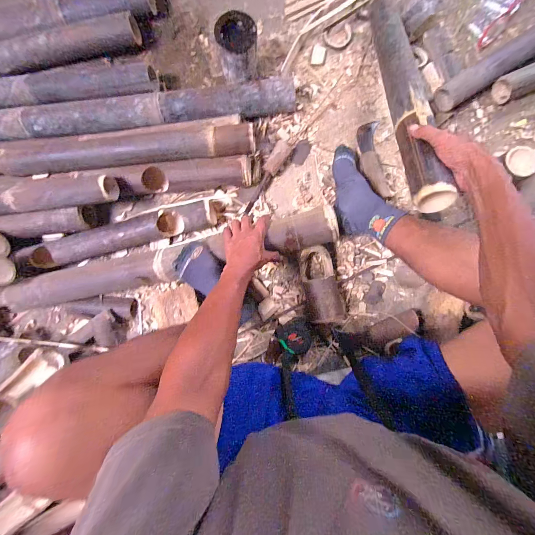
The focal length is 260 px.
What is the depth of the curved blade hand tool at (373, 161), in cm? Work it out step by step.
Edge pixels: (368, 122), (384, 198)
True size across the view ≈ 19.4 cm
Size in the image = √((384 − 368)² + (198 − 122)²) = 78 px
Depth = focal length × true size / size in the image = 260 × 19.4 / 78 = 64.7 cm
